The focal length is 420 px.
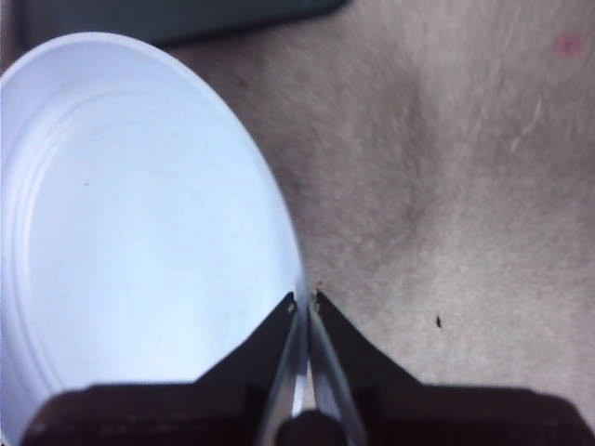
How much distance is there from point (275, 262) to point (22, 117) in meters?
0.133

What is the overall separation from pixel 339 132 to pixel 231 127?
81 millimetres

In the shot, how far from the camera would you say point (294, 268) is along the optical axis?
15.2cm

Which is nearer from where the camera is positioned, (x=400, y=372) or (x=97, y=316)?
(x=400, y=372)

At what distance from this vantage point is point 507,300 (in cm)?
19.3

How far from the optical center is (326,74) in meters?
0.225

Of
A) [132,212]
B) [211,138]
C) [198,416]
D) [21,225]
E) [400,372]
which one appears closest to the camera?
[198,416]

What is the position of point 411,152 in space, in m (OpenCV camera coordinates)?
(0.053, -0.034, 0.209)

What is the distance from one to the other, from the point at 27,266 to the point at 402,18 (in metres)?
0.223

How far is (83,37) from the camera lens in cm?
16.1

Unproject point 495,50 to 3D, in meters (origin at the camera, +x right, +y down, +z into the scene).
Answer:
(0.087, -0.078, 0.193)

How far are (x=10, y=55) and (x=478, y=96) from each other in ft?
1.109

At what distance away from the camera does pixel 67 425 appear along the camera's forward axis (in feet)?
0.173

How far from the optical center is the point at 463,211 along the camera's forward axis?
0.200m

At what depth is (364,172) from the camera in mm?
218

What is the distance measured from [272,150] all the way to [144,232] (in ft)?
0.291

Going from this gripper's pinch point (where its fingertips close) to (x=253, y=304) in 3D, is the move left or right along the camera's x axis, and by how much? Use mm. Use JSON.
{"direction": "left", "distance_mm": 21}

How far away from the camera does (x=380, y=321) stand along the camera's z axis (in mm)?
217

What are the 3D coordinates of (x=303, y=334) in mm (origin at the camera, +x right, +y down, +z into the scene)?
(0, 34, 124)

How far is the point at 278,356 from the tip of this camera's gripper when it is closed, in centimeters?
3.4

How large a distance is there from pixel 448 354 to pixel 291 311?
12.3 centimetres

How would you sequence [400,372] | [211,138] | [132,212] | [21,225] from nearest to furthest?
[400,372] < [211,138] < [132,212] < [21,225]

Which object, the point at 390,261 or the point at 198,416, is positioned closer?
the point at 198,416

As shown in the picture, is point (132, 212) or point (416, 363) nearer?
point (132, 212)

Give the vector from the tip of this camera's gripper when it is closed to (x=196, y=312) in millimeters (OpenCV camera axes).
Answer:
(-46, 8, 52)

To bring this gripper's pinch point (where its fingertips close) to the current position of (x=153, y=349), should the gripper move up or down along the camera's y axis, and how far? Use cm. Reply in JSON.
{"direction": "down", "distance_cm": 2.7}

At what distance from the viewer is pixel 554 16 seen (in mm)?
183
